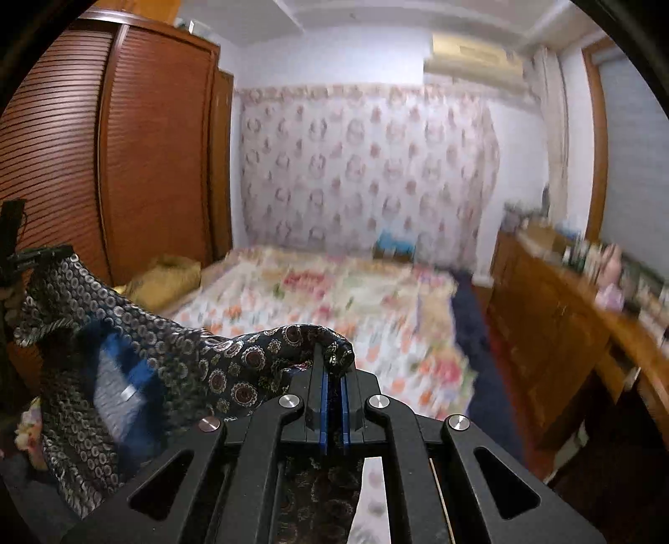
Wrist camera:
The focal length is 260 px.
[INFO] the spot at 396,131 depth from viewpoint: 1.761 meters
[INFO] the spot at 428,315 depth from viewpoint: 1.123 meters
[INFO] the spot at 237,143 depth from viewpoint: 2.058 meters
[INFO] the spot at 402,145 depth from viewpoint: 1.800 meters
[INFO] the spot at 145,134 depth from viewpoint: 0.775 meters
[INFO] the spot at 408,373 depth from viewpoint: 0.800 meters
